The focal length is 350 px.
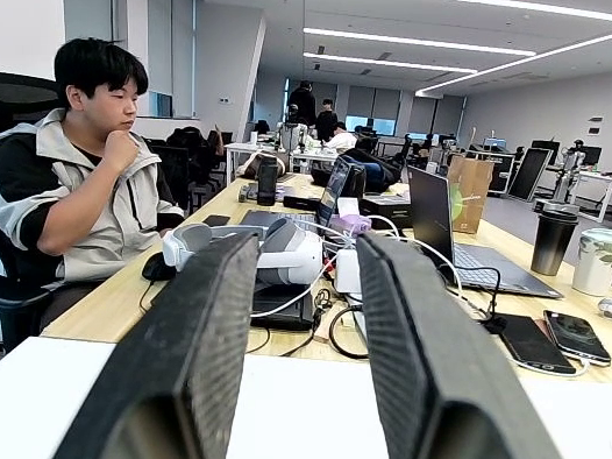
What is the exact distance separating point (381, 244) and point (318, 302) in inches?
23.43

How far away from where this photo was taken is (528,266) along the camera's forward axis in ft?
3.372

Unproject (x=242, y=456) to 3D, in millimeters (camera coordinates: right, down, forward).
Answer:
(-62, 221, 343)

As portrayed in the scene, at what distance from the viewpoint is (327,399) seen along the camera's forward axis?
426mm

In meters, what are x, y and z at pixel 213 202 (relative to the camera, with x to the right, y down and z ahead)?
(-0.375, -0.111, 1.428)

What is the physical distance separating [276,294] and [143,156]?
737mm

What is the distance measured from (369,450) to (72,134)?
1.052 meters

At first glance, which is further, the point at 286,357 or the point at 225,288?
the point at 286,357

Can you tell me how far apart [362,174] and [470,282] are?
551 millimetres

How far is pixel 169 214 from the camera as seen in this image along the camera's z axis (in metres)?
1.176

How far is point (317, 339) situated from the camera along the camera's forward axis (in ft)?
1.827

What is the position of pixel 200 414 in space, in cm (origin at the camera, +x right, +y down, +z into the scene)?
(-1.8, 3.2, 6.1)

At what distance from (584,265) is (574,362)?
15.83 inches

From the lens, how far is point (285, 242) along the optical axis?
2.108ft

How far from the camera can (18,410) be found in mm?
366

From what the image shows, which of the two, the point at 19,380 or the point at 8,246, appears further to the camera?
the point at 8,246

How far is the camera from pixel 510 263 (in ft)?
3.307

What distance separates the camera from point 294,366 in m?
0.478

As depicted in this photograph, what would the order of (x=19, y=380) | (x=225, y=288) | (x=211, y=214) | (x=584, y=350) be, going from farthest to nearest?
(x=211, y=214) → (x=584, y=350) → (x=19, y=380) → (x=225, y=288)

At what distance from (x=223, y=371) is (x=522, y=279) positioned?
3.302 ft

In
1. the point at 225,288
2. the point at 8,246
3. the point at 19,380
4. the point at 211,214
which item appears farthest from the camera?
the point at 211,214

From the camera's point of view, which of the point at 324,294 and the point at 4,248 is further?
the point at 4,248

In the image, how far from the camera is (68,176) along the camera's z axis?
90.7cm
